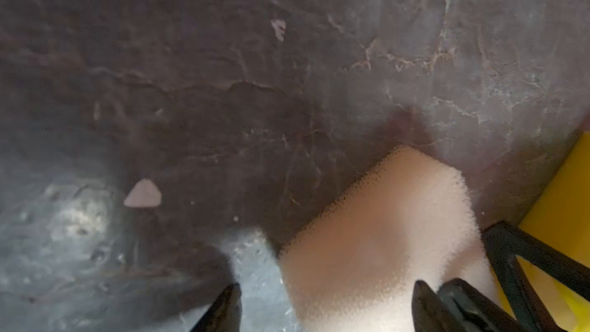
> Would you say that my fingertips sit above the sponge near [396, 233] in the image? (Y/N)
N
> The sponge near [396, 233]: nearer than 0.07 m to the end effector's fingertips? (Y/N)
Y
